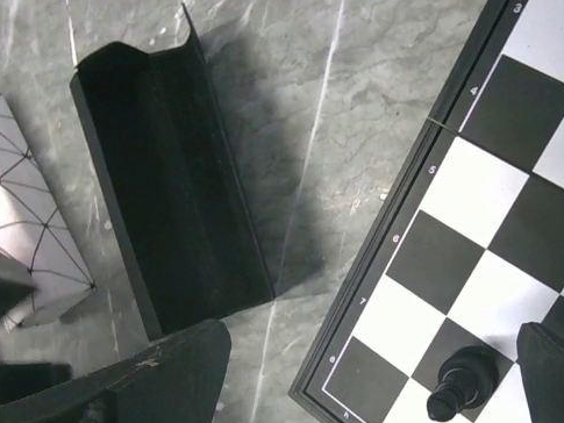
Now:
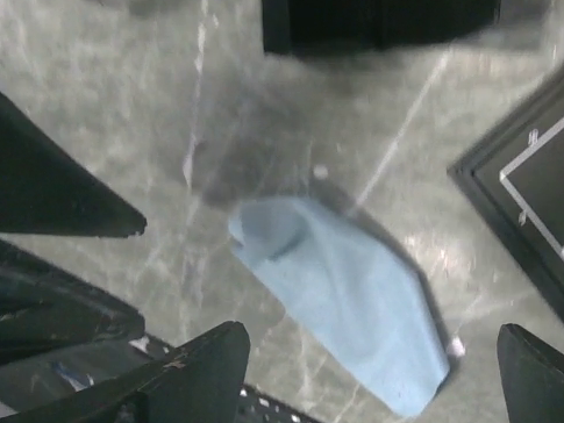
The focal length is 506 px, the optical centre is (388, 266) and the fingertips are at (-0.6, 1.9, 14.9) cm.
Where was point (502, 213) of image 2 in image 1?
[332, 414]
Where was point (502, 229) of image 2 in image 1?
out of view
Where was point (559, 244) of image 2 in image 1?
out of view
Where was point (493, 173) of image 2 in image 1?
[317, 388]
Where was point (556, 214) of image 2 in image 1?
[365, 407]
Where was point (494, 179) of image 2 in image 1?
[319, 392]
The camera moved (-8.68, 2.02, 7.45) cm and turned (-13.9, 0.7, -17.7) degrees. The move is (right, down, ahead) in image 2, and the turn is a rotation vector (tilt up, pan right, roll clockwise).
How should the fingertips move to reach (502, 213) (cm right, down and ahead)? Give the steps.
Match in image 1: (332, 414)
Lens distortion: small
Corrected for the turn = (332, 414) rotated by (13.9, -0.7, 17.7) degrees = (305, 265)
Parallax in x = 305 − 502 = -197 px
Pixels from centre = 305 − 388 = -83 px
Depth = (focal length × move right − pixels from centre × move ahead) / parallax = (506 × (-8.68) − (-83) × 7.45) / (-197) = (-4392.08 − (-618.35)) / (-197) = -3773.73 / (-197) = 19.2 cm
Right of the camera = (x − centre x) × depth / focal length = (502 − 388) × 19.2 / 506 = 4.3 cm
Down from the camera = (y − centre y) × depth / focal length = (213 − 266) × 19.2 / 506 = -2.0 cm
From the fingertips = (right, down, depth) − fingertips = (4.3, -2.0, 19.2) − (-0.6, 1.9, 14.9) = (4.9, -3.9, 4.3) cm
Would closing now pinch that exact spot? no
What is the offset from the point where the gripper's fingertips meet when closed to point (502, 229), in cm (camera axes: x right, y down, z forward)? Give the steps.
Match in image 1: out of view, so can't triangulate
Depth by eye ≈ 19.2 cm
Right of the camera = (x − centre x) × depth / focal length = (502 − 388) × 19.2 / 506 = 4.3 cm
Down from the camera = (y − centre y) × depth / focal length = (229 − 266) × 19.2 / 506 = -1.4 cm
From the fingertips = (right, down, depth) − fingertips = (4.3, -1.4, 19.2) − (-0.6, 1.9, 14.9) = (4.9, -3.3, 4.3) cm
Would closing now pinch that exact spot? no
